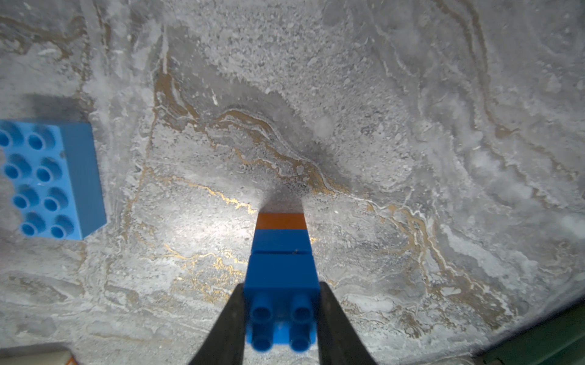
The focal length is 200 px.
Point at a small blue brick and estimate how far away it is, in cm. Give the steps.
Location: (273, 241)
Edges: (253, 241), (310, 241)
Apparent size = 310 − 253 = 57 px
True size ≈ 3.1 cm
Distance = focal length × true size / apparent size = 200 × 3.1 / 57 = 10.9 cm
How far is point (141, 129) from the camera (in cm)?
12.4
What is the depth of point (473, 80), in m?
0.119
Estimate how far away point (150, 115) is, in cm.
12.2
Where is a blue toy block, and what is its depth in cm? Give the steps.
Location: (49, 168)
Edges: (42, 120), (61, 238)
Apparent size = √((61 − 42)² + (238 − 120)²) = 120 px
True size ≈ 6.3 cm
Distance = focal length × true size / apparent size = 200 × 6.3 / 120 = 10.5 cm
